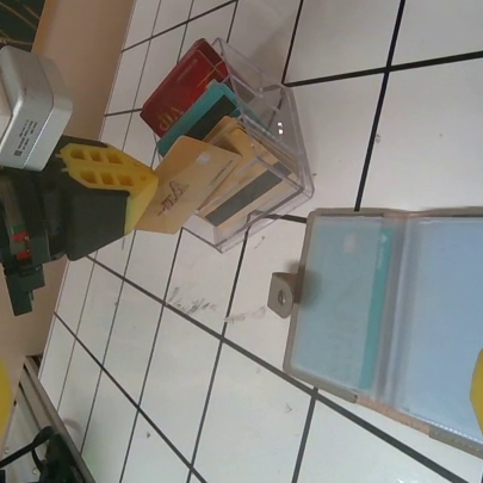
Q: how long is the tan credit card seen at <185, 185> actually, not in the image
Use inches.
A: 3.2 inches, roughly.
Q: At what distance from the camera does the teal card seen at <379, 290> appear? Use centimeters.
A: 24.7 centimeters or so.
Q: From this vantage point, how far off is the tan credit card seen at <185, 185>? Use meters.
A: About 0.320 meters.
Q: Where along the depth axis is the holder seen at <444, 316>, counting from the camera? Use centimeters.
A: Maybe 21.7 centimeters.
